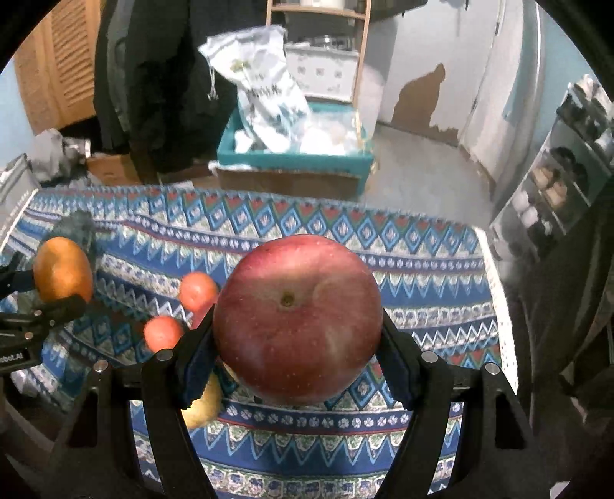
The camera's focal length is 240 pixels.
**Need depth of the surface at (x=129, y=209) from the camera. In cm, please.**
Maybe 33.2 cm.

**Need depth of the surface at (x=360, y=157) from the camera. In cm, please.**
Maybe 47.1 cm.

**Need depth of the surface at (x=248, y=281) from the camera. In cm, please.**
Maybe 9.1 cm.

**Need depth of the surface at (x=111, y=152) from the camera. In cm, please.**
Maybe 70.3 cm.

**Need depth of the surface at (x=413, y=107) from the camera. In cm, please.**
Maybe 124.4 cm.

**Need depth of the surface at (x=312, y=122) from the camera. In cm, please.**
Maybe 48.3 cm.

